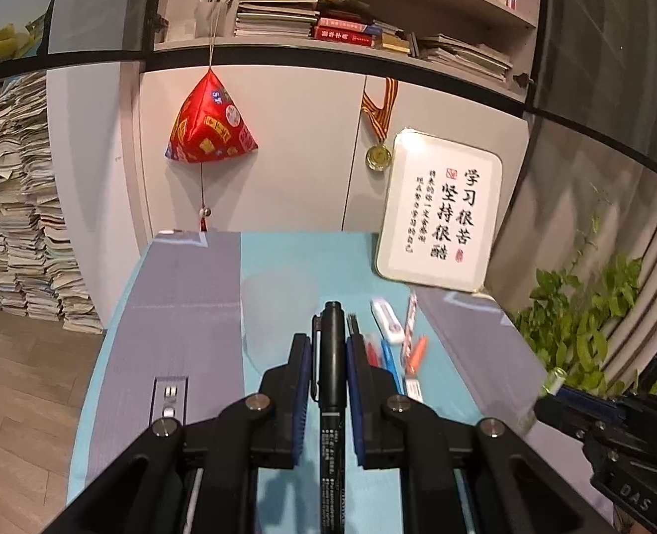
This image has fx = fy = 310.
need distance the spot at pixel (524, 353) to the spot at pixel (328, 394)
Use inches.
about 15.8 in
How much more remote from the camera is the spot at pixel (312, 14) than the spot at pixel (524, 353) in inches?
about 6.1 in
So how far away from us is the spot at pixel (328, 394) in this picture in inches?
about 4.2 in
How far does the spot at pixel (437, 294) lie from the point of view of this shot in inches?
about 18.3 in
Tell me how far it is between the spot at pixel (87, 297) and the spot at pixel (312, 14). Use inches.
about 42.7 in
